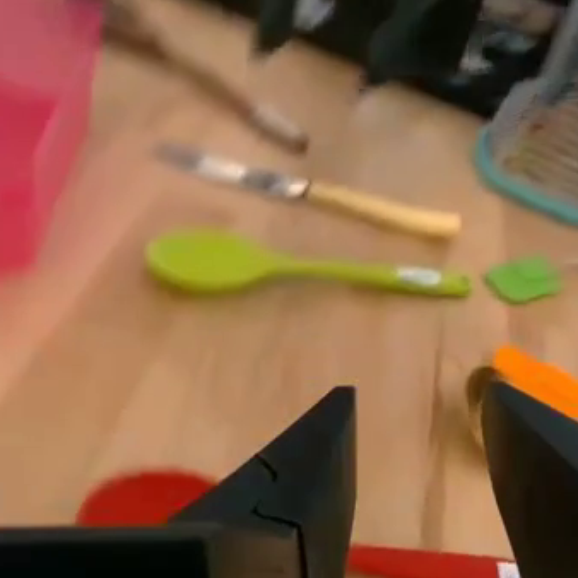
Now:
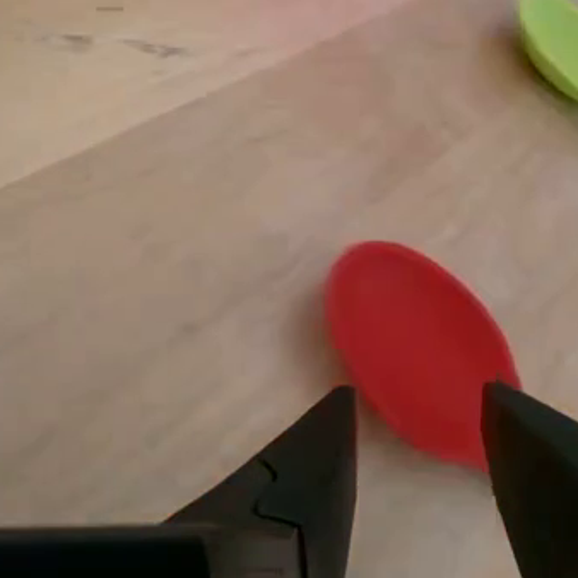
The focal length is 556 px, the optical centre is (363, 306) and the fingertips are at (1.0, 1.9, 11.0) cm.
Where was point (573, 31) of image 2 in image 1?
[199, 247]
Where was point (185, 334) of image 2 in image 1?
out of view
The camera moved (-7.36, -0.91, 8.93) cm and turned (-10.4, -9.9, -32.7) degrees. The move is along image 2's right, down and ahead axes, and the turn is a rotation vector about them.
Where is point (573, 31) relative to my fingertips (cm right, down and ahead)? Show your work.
Match in image 1: (199, 247)
Lens distortion: small
With the camera's turn undone = (199, 247) rotated by (10.4, 9.9, 32.7) degrees = (376, 95)
Disparity in x = 376 - 573 = -197 px
Pixels from centre = 376 - 363 = 13 px
Depth = (focal length · move right - pixels from centre · move ahead) / disparity = (556 · (-7.36) - 13 · 8.93) / (-197) = (-4092.16 - 116.09) / (-197) = -4208.25 / (-197) = 21.4 cm
Right of the camera ≈ 8.2 cm
Down from the camera ≈ -10.7 cm
Offset = (right, down, depth) - fingertips = (8.2, -10.7, 21.4) - (1.0, 1.9, 11.0) = (7.2, -12.6, 10.4) cm
Between the fingers? no
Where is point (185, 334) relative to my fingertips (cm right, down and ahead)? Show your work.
Match in image 1: out of view, so can't triangulate
Depth ≈ 11.9 cm
Right of the camera = (x - centre x) · depth / focal length = (185 - 363) · 11.9 / 556 = -3.8 cm
Down from the camera = (y - centre y) · depth / focal length = (334 - 306) · 11.9 / 556 = 0.6 cm
Offset = (right, down, depth) - fingertips = (-3.8, 0.6, 11.9) - (1.0, 1.9, 11.0) = (-4.8, -1.3, 0.9) cm
Between the fingers? maybe
